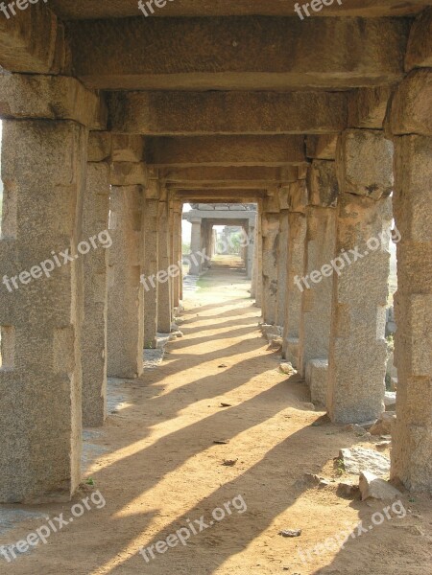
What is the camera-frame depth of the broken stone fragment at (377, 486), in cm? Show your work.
Opposite edges: (360, 492), (400, 492)
Physical size across the view ≈ 35.3 cm
Size in pixels = 400 - 360 = 40 px
Focal length ≈ 630 px
Distance from the camera = focal length · physical size / size in pixels = 630 · 35.3 / 40 = 556.0 cm
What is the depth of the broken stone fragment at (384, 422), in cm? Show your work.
Opposite edges: (393, 411), (373, 435)
Physical size across the view ≈ 36.5 cm
Size in pixels = √((393 - 373)² + (435 - 411)²) = 31 px
Distance from the camera = focal length · physical size / size in pixels = 630 · 36.5 / 31 = 741.8 cm
